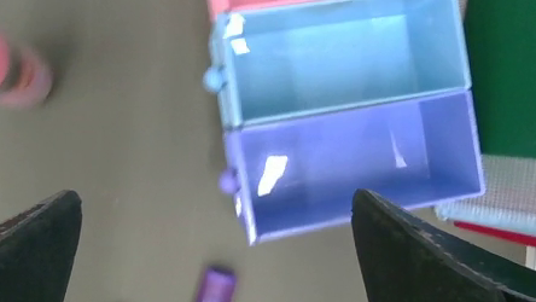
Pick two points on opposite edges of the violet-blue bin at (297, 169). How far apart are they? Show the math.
True span: about 17.1 cm
Edges: (235, 188), (478, 145)
Span in the image = sqrt((478 - 235)^2 + (188 - 145)^2) = 247 px
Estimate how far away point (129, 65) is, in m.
0.378
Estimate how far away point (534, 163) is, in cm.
33.4
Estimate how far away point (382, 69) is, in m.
0.391
